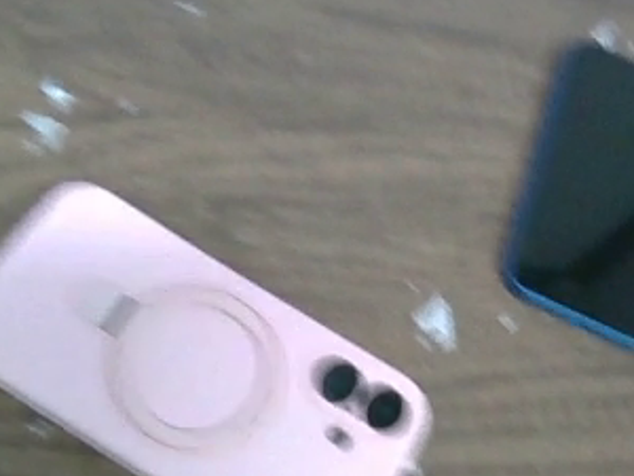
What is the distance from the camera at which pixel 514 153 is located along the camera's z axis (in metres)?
0.368

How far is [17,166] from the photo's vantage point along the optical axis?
11.81 inches

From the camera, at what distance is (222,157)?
325mm

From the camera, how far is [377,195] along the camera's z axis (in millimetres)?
337

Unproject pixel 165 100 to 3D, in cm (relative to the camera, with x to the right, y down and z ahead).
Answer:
(-6.0, -5.4, 33.1)

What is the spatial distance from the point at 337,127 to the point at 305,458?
0.143 meters

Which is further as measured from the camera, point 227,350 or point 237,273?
point 237,273

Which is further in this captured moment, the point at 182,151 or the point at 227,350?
the point at 182,151

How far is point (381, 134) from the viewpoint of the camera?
35.2cm

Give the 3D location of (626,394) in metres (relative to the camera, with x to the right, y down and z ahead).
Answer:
(0.122, 0.062, 0.324)

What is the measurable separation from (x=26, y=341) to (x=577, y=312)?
0.208 m

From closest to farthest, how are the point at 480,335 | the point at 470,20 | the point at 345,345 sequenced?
1. the point at 345,345
2. the point at 480,335
3. the point at 470,20

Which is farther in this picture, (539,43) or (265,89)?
(539,43)

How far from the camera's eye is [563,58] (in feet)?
1.305

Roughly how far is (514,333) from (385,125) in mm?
102

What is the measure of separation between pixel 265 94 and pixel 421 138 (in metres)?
0.069

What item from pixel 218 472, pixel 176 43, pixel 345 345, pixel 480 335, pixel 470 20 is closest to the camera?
pixel 218 472

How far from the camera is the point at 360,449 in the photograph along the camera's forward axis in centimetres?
27.0

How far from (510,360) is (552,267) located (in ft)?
0.148

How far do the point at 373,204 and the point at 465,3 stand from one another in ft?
0.435

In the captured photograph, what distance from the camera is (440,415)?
29.9 cm

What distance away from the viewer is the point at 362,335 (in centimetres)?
30.5

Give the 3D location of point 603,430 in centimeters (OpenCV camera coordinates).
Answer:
(10.9, 7.3, 31.4)
